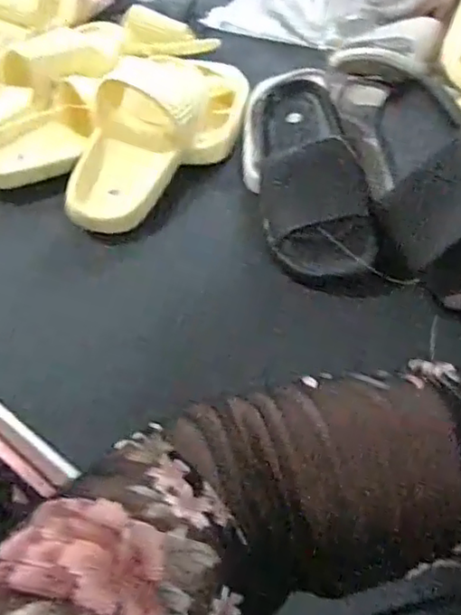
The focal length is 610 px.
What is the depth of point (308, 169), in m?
0.587
